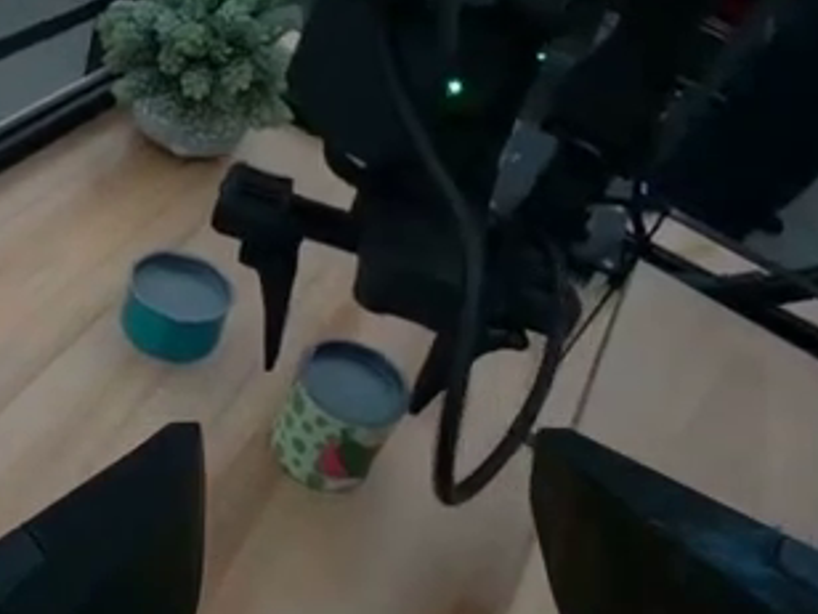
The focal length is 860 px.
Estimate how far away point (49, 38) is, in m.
2.63
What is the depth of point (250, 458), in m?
0.48
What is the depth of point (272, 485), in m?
0.47
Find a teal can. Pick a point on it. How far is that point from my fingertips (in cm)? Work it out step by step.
Where the fingertips would meet: pixel (388, 475), depth ≈ 11.0 cm
Teal can: pixel (176, 301), depth ≈ 51.4 cm
Ahead = object depth - fingertip depth = 51.4 - 11.0 = 40.4 cm
Right of the fingertips ≈ -8.9 cm
Down from the fingertips ≈ -3.3 cm
Straight-line distance = √(ahead² + right² + down²) = √(40.4² + (-8.9)² + (-3.3)²) = 41.5 cm
